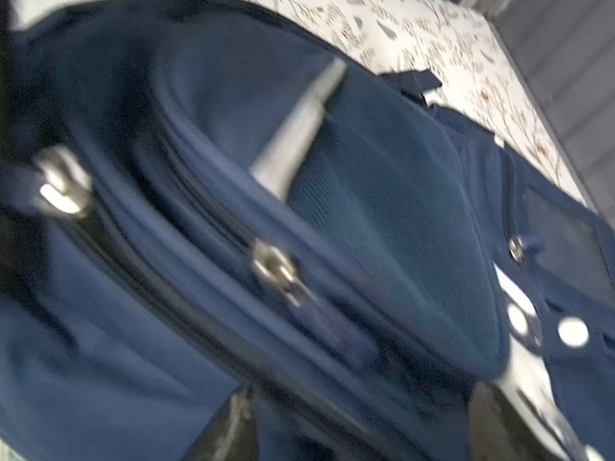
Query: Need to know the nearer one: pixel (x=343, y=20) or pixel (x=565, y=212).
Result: pixel (x=565, y=212)
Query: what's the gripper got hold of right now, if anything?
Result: Nothing clearly gripped; the dark fingertips at the bottom edge are apart, right over the navy fabric, and I can't tell if they're touching it.
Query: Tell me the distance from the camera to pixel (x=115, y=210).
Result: roughly 12.5 cm
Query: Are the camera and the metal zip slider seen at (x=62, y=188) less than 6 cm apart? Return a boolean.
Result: false
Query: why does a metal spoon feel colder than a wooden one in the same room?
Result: Metal conducts heat away from your hand faster than wood does, so it feels colder even at the same temperature.
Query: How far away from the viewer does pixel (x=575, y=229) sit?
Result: roughly 35.2 cm
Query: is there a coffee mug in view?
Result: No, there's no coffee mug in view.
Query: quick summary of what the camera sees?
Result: A close, slightly blurry view of a navy fabric bag with zips and mesh, plus some white dotted material at right, on a pale surface with a floral pattern.
